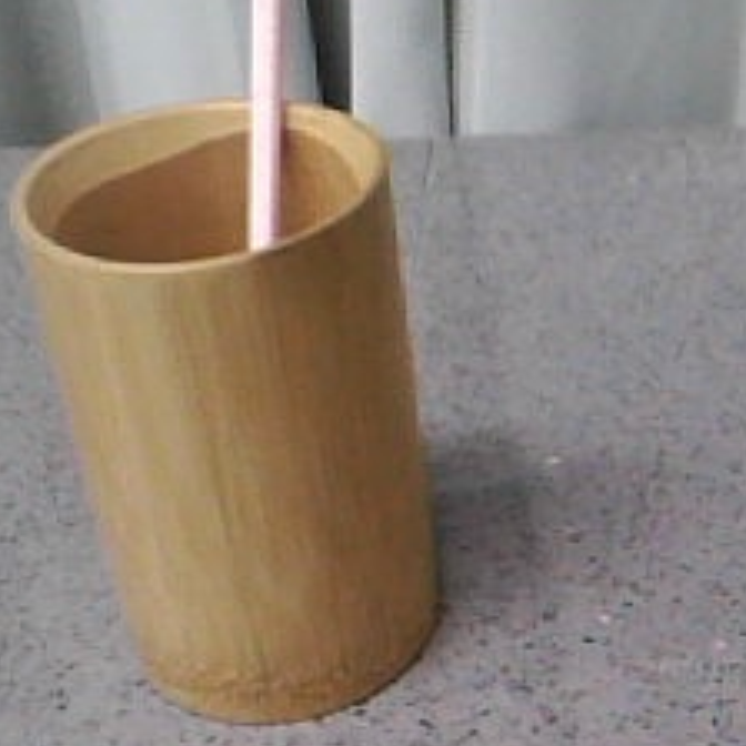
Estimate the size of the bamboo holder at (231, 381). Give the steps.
Real size ≈ 14.6 cm
Edges: (191, 108), (266, 719)
Size in pixels = √((266 - 191)² + (719 - 108)²) = 616 px
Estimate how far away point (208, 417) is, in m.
0.343
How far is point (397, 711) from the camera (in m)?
0.406
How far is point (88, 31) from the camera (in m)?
0.675
